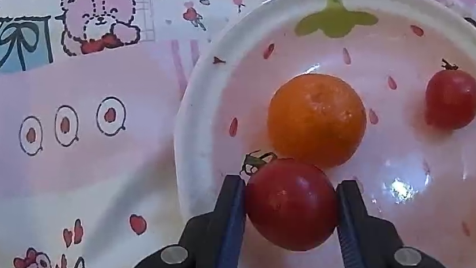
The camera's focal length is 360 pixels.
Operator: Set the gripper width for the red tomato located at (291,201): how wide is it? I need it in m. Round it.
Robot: Something like 0.03m.
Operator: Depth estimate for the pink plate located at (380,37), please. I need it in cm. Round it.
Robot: 20cm.
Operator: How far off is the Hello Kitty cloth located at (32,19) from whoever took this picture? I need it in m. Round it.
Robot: I'd estimate 0.15m.
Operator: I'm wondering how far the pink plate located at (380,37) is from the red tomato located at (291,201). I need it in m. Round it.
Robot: Roughly 0.13m.
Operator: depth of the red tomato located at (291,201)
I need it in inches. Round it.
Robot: It's 4in away.
